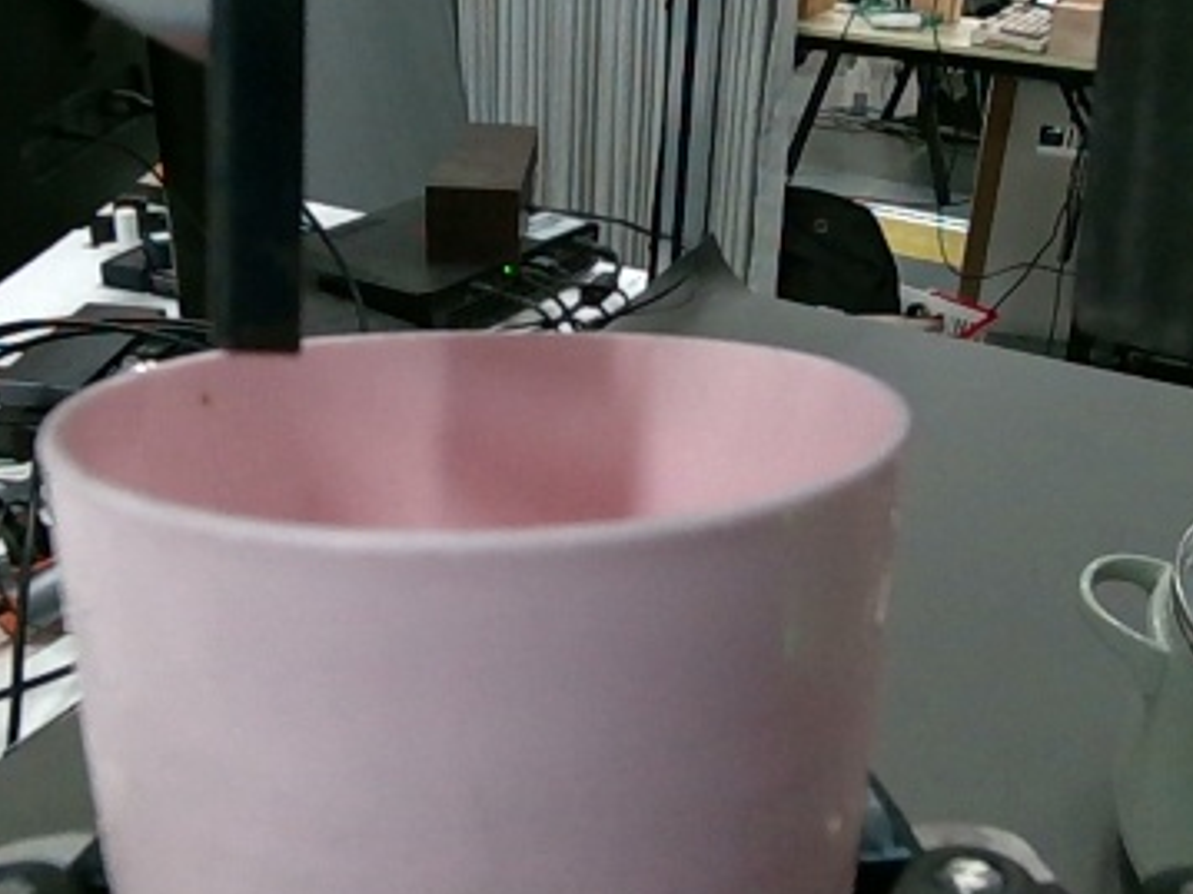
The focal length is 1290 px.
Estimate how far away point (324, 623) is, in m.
0.08
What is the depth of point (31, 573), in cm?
70.4
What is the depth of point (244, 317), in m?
0.14
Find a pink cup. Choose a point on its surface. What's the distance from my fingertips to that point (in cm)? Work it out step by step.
Where the fingertips would meet: pixel (531, 803), depth: about 16.4 cm
Pink cup: pixel (486, 719), depth: about 7.8 cm
Ahead = object depth - fingertip depth = 7.8 - 16.4 = -8.6 cm
Right of the fingertips: about 0.3 cm
Down from the fingertips: about -3.8 cm
Straight-line distance = sqrt(ahead^2 + right^2 + down^2) = sqrt((-8.6)^2 + 0.3^2 + (-3.8)^2) = 9.4 cm
